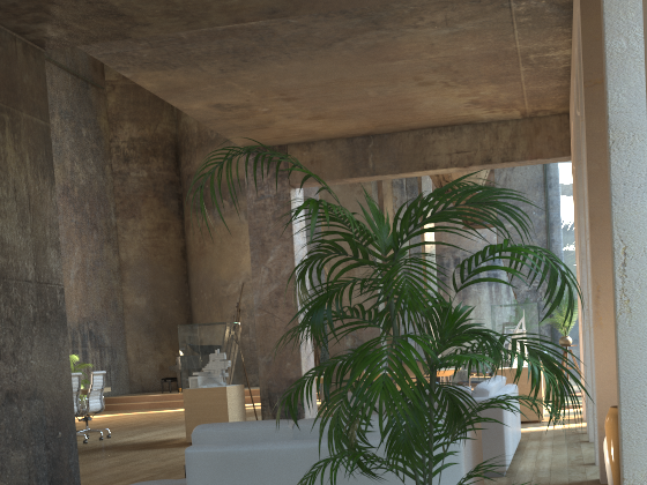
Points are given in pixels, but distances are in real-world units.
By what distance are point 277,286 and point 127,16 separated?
7.19 metres

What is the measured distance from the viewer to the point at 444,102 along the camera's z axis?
1217 cm

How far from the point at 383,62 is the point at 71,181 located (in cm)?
1777

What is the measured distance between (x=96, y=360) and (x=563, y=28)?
19.6 metres

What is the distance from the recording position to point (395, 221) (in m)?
3.71

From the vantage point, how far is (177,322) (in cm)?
2964

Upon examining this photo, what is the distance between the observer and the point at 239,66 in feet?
33.7

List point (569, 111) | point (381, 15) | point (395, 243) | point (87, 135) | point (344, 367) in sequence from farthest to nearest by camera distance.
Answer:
point (87, 135) > point (569, 111) > point (381, 15) > point (395, 243) > point (344, 367)

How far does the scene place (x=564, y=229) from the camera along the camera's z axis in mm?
42751

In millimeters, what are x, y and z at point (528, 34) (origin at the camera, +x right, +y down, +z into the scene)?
(1886, -1874, 9810)

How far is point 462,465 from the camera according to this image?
4.53m

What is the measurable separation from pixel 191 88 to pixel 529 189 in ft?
33.0

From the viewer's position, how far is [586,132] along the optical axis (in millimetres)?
7205

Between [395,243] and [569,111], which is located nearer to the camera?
[395,243]

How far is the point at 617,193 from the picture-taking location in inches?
168

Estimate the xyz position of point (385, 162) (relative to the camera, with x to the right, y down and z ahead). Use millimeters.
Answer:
(805, -1012, 13595)

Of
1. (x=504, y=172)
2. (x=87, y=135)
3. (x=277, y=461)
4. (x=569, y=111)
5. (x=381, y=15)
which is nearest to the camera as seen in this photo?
(x=277, y=461)

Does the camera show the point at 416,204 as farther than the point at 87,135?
No

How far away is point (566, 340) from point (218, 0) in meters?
8.30

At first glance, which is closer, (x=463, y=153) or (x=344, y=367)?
(x=344, y=367)

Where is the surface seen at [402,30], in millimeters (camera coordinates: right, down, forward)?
(705, -1835, 9494)

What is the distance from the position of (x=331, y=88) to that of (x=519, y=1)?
284 cm

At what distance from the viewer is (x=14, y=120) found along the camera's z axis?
6946 mm
